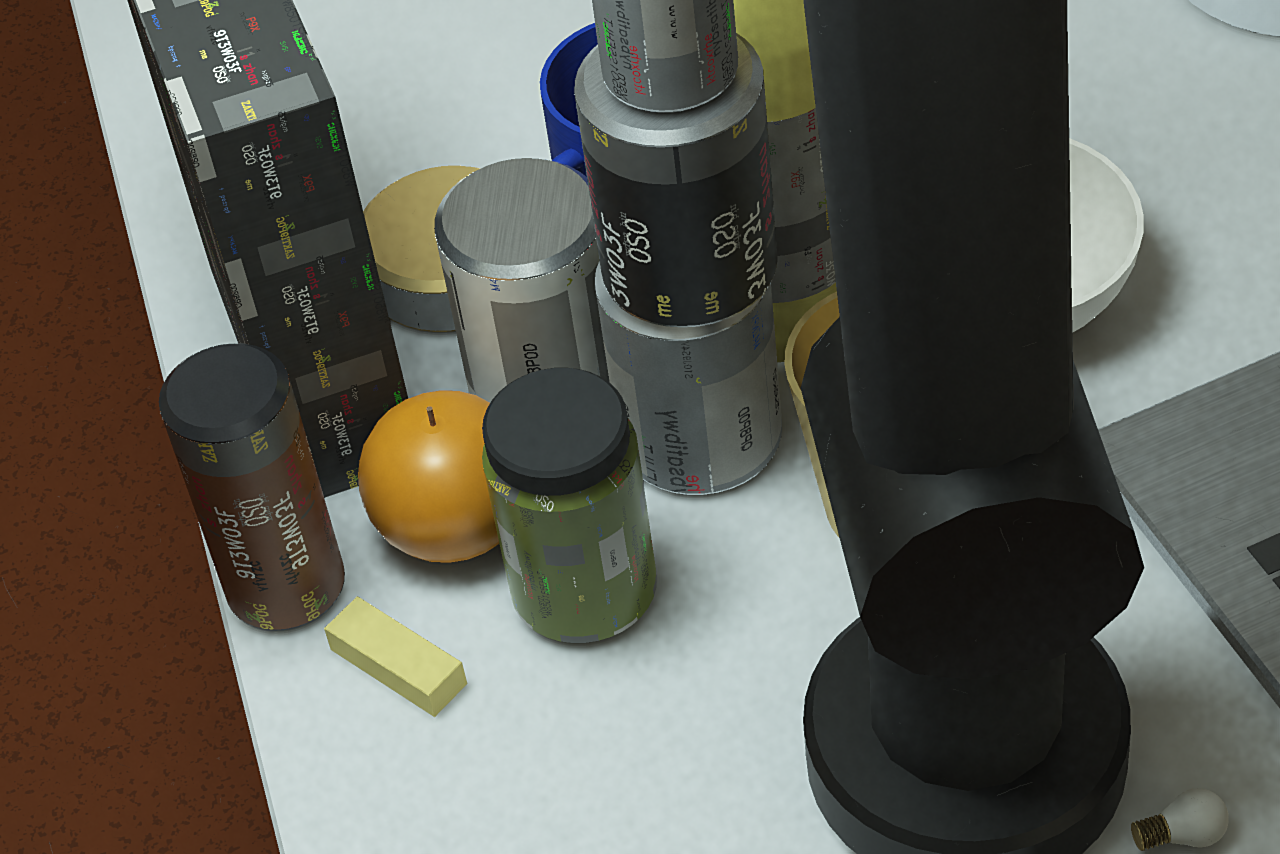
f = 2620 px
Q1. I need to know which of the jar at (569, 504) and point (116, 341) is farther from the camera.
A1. point (116, 341)

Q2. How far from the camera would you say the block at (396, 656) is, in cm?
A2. 109.9 centimetres

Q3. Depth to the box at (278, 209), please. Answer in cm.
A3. 105.0 centimetres

